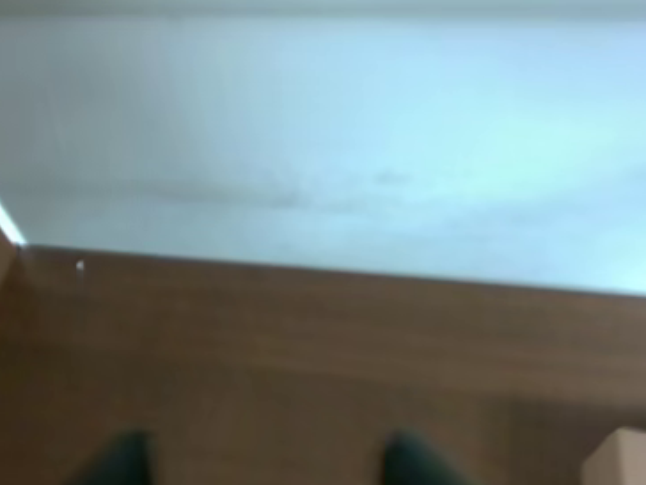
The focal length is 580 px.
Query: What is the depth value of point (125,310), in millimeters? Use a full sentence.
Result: Measured from the camera, point (125,310) is 737 mm away.
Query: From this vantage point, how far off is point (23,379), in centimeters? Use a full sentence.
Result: The z-distance from the camera to point (23,379) is 67.5 cm.
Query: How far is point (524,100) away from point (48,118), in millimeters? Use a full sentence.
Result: Point (524,100) and point (48,118) sit about 491 mm from each other.
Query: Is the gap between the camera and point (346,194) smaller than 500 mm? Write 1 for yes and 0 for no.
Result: 0
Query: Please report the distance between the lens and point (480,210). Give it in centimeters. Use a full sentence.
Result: Along the camera's viewing axis, point (480,210) is 65.4 cm out.
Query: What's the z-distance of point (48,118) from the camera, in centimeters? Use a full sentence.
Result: In this image, the depth of point (48,118) is roughly 61.6 cm.
